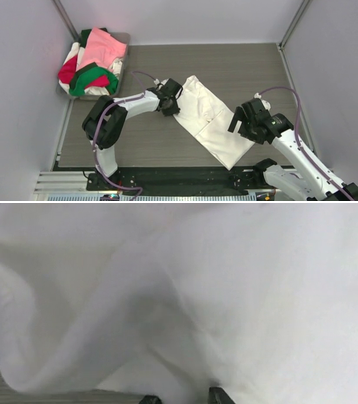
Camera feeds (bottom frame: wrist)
[INFO] forward distance from the jaw tips along the gripper's axis to the cloth at <177, 298>: 1.5 cm
[INFO] hand lateral shift for the cloth at <177, 298>: 0.3 cm to the left
